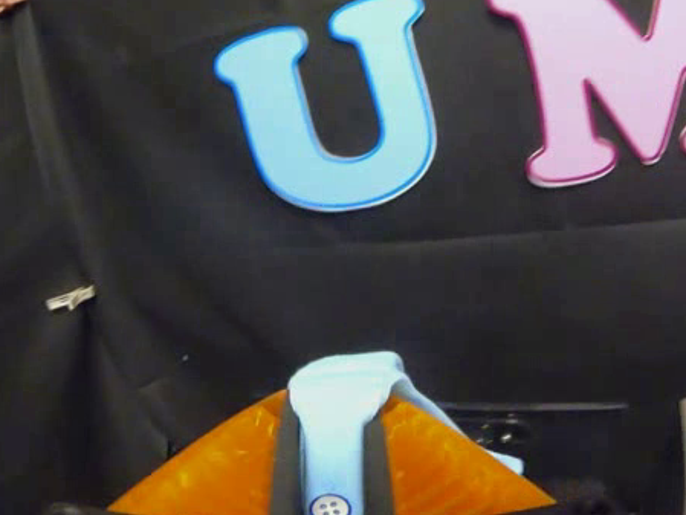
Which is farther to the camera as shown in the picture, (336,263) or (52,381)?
(52,381)

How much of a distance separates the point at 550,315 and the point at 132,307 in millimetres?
807

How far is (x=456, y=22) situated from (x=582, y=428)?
75.1 centimetres

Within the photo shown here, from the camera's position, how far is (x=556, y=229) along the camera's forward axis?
61.8 centimetres

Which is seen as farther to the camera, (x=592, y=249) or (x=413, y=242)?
(x=413, y=242)

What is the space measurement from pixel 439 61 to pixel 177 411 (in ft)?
3.299

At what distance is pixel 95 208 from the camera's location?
937mm

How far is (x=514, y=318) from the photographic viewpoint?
0.697 meters

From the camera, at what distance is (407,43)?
1.915 feet

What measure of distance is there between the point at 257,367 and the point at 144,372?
30.0 cm

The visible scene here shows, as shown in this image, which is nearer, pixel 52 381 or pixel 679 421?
pixel 679 421

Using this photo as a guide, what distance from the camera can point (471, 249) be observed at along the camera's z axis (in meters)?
0.675

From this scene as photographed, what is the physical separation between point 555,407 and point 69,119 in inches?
42.75

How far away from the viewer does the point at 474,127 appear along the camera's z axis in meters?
0.602

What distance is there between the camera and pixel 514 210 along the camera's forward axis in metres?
0.628

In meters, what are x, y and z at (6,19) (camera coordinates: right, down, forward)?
(-0.738, -0.561, 0.783)

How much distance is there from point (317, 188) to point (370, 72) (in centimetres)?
20.9

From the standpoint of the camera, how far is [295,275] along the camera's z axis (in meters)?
0.808

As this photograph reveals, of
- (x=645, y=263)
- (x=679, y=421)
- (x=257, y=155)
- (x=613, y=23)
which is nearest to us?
(x=679, y=421)

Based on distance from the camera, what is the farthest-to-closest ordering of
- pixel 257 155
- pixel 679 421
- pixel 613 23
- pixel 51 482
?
1. pixel 51 482
2. pixel 257 155
3. pixel 613 23
4. pixel 679 421

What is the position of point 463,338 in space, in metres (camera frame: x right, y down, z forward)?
(0.183, 0.145, 0.742)

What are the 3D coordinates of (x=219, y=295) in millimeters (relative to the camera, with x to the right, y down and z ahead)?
(-225, 84, 897)

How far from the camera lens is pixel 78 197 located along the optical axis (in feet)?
3.035
